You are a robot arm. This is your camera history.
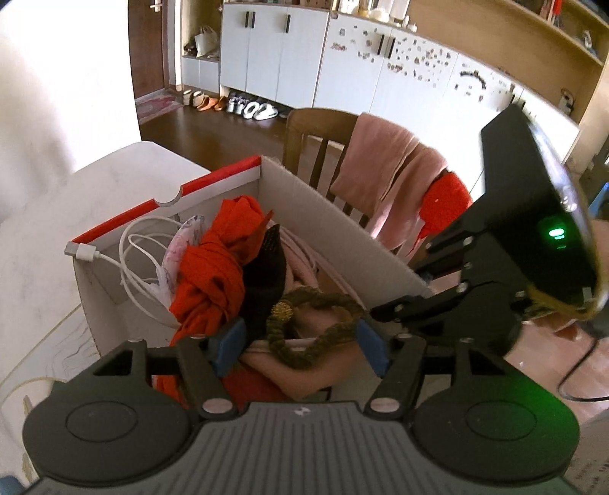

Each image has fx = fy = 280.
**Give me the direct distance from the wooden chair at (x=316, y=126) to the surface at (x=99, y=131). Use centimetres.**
About 95.3 centimeters

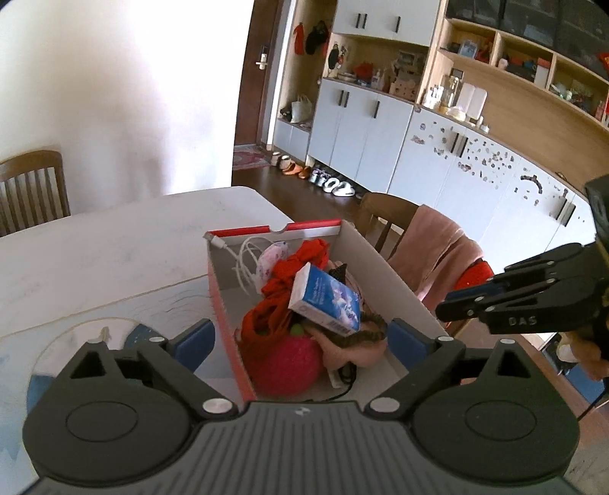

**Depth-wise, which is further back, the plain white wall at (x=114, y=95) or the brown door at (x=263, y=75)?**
The brown door

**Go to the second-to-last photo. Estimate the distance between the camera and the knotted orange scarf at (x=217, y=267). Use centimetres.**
About 17.1 centimeters

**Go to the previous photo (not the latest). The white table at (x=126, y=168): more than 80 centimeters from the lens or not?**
No

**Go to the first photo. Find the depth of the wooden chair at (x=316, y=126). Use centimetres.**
About 58.6 centimeters

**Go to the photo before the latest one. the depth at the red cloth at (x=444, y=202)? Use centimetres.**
About 46.9 centimeters

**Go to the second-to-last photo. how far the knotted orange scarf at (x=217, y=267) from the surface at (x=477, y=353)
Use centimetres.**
About 14.7 centimeters

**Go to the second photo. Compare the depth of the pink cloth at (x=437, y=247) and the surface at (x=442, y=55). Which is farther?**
The surface at (x=442, y=55)

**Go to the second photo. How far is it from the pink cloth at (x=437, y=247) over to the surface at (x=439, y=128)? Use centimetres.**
About 135.6 centimeters

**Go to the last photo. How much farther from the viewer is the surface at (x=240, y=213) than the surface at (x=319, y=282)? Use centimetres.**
About 30.7 centimeters

